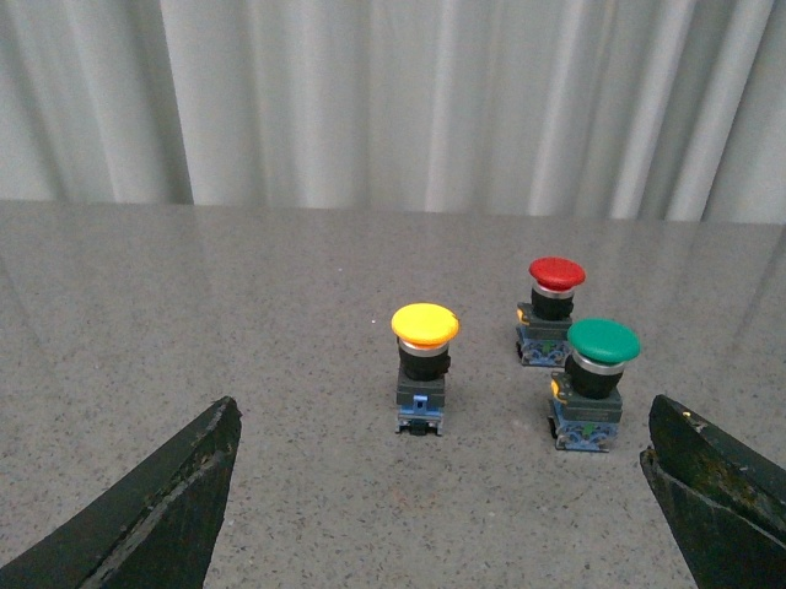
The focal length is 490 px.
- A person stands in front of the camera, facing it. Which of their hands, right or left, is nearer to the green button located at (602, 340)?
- Left
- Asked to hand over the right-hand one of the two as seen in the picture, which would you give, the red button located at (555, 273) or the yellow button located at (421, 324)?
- The red button
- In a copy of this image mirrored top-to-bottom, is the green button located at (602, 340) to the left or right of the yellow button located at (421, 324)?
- Right
